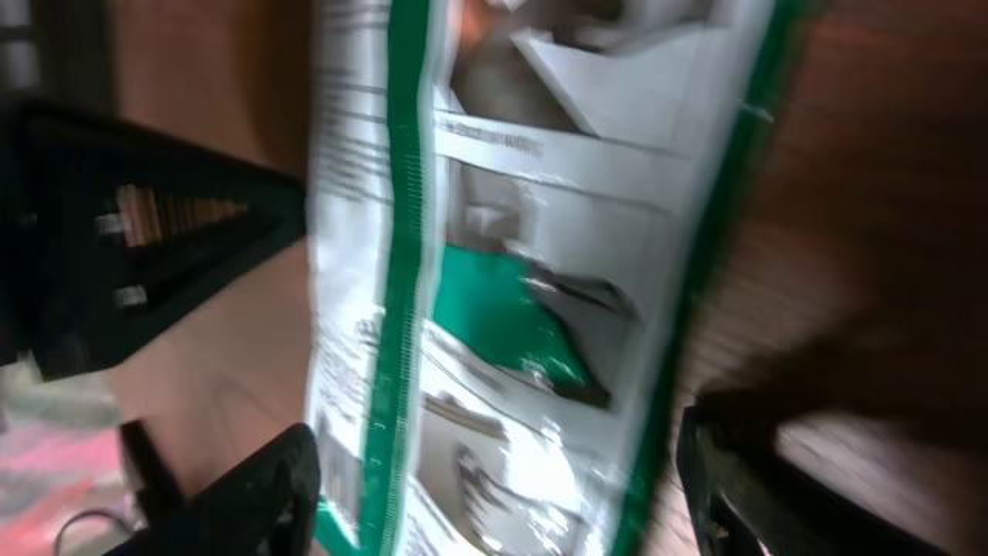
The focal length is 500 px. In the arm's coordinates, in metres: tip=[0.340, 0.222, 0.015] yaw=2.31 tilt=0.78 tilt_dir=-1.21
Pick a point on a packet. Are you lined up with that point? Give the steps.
Packet: pixel (541, 125)
Going straight down, the gripper lands at: (571, 412)
Error right in the picture: about -0.009 m
Error up in the picture: about 0.064 m
Picture right, in the arm's axes = (cos(yaw), sin(yaw)) = (cos(2.31), sin(2.31)) = (-0.674, 0.739)
Picture up, in the arm's axes = (-sin(yaw), cos(yaw)) = (-0.739, -0.674)
Move = error right * picture right + error up * picture up = -0.009 * (-0.674, 0.739) + 0.064 * (-0.739, -0.674) = (-0.041, -0.050) m
New position = tip + move = (0.340, 0.222) + (-0.041, -0.050) = (0.299, 0.172) m
Length of the move = sqrt((-0.041)^2 + (-0.050)^2) = 0.065 m
Lined up (within 0.02 m)? 0.065 >= 0.02, so no
